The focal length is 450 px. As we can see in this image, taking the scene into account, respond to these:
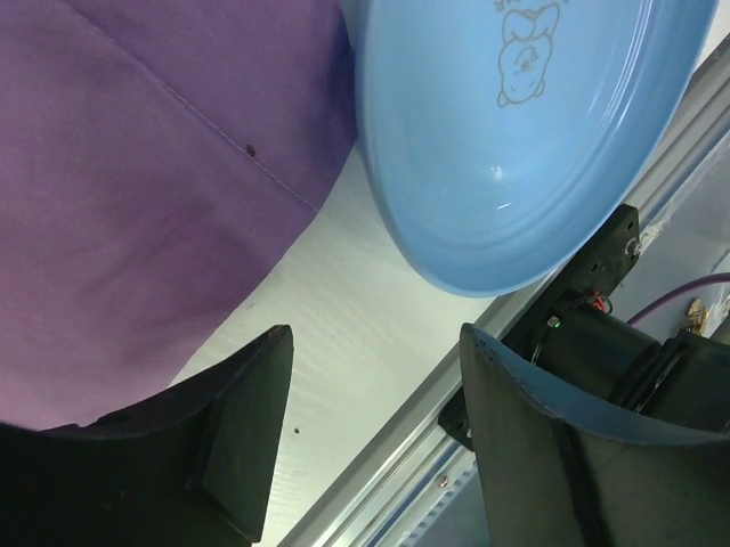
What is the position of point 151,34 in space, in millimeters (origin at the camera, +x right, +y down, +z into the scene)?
(-49, -53, 98)

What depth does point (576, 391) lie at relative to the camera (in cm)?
8.8

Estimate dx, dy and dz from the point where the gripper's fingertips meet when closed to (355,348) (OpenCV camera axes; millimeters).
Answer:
(-8, 15, 55)

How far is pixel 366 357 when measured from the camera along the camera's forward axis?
0.213 m

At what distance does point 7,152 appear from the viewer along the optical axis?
0.094 metres

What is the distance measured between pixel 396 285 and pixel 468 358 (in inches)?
3.00

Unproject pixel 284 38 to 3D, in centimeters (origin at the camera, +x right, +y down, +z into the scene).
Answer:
(-2.2, -6.0, 11.3)

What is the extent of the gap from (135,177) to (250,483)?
7.9 centimetres

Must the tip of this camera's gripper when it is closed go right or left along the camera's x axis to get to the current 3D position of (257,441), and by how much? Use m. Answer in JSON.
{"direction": "left", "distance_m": 0.028}

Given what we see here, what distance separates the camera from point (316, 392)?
20.3 cm

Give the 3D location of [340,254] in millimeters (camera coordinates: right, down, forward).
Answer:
(-12, -8, 172)

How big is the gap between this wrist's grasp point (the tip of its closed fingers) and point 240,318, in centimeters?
4.8

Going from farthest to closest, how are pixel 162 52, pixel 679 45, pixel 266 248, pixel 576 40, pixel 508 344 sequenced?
pixel 508 344 > pixel 679 45 > pixel 576 40 > pixel 266 248 > pixel 162 52

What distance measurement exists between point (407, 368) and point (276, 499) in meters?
0.094

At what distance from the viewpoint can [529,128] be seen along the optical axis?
19.9cm

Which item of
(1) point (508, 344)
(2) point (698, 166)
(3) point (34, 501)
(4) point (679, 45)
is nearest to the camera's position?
(3) point (34, 501)

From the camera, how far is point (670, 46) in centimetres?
21.3

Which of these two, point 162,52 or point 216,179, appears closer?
point 162,52

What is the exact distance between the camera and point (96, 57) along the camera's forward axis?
0.310ft

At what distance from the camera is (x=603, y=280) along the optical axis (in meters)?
0.323

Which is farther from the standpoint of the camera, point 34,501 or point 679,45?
point 679,45

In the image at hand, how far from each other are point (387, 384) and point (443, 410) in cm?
7.0

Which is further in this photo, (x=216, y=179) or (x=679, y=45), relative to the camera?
(x=679, y=45)

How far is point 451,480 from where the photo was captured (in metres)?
0.342

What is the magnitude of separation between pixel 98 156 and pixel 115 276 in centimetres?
3.2

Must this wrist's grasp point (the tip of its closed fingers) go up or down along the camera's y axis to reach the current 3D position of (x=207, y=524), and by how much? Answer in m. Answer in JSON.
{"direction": "down", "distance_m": 0.024}

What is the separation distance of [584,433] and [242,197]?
0.106m
